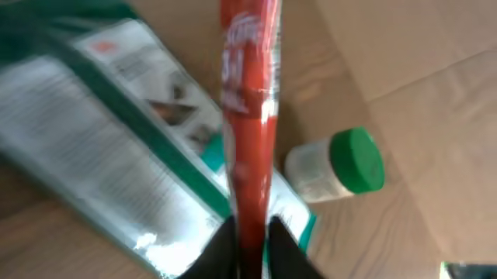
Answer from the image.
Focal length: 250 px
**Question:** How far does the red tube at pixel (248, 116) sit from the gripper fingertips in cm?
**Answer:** 5.1

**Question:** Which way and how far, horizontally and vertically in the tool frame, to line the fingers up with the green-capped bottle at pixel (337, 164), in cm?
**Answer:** right by 8.0 and down by 4.9

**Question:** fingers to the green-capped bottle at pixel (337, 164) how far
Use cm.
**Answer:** 15.7

